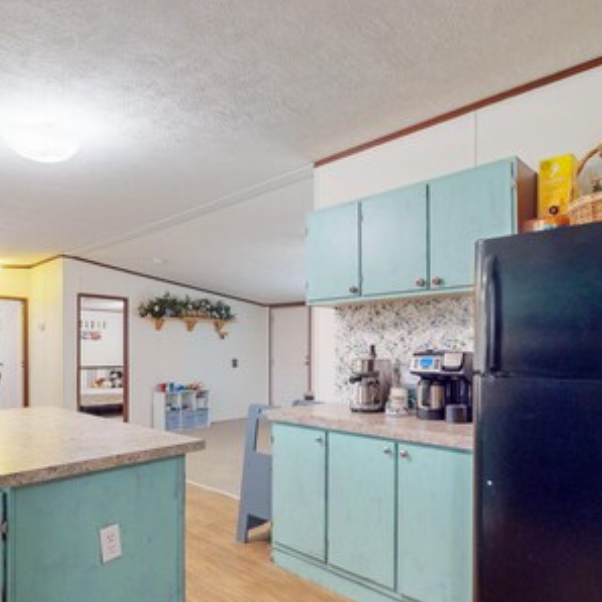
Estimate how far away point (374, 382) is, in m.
2.645
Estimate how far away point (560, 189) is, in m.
2.014
